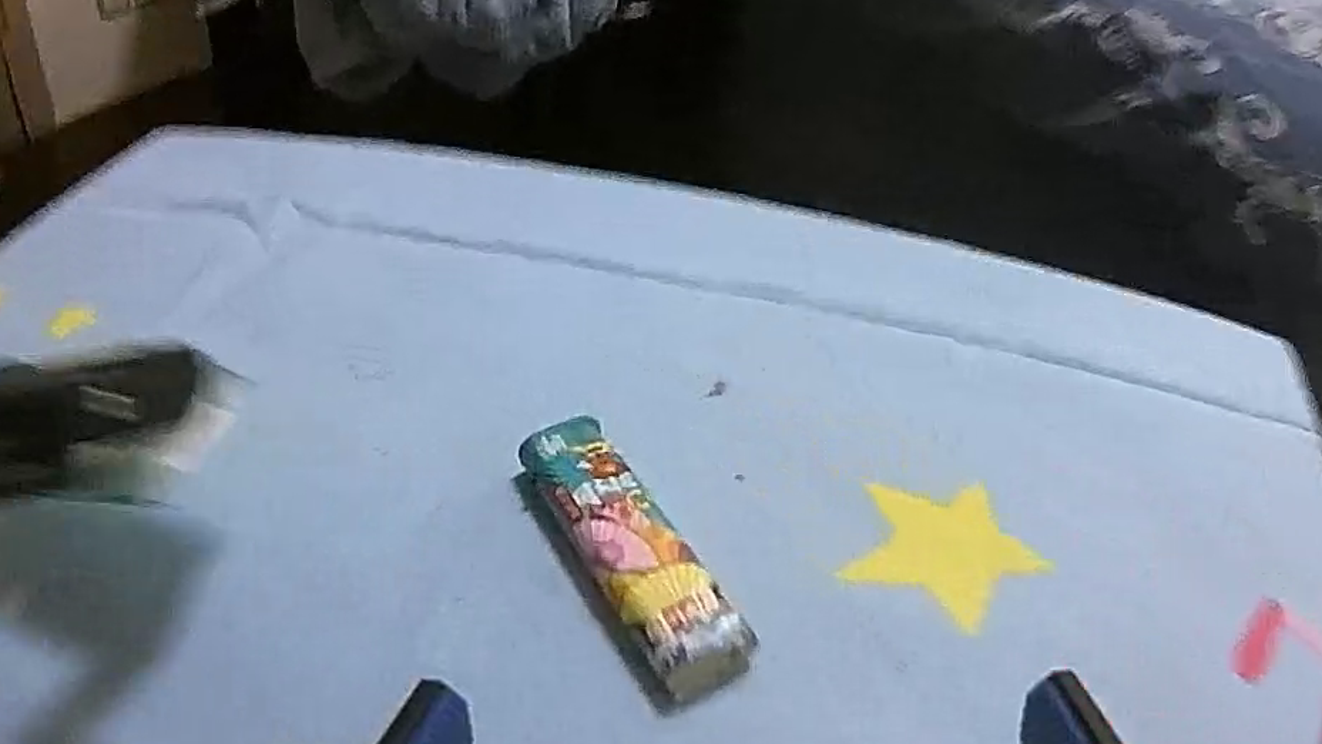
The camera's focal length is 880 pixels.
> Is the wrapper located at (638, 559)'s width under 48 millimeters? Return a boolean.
true
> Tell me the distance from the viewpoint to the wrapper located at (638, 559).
Somewhere near 0.190 meters.
